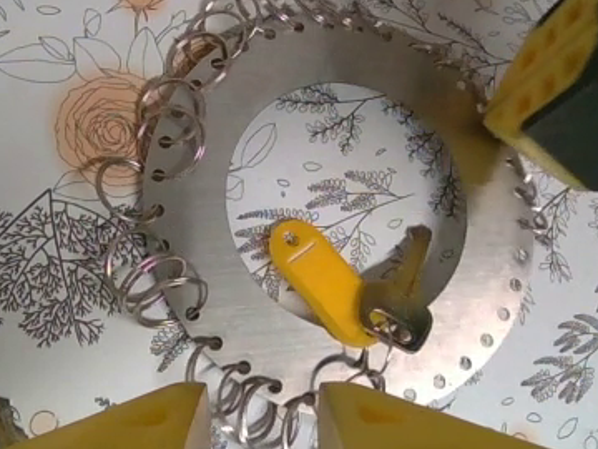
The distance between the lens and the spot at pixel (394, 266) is 23.5 cm.
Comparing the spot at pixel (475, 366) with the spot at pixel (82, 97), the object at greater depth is the spot at pixel (475, 366).
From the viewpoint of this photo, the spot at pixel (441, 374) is 23.2 cm away.
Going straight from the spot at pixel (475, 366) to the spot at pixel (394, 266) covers 4.5 cm.
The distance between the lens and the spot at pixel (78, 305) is 19.1 cm.
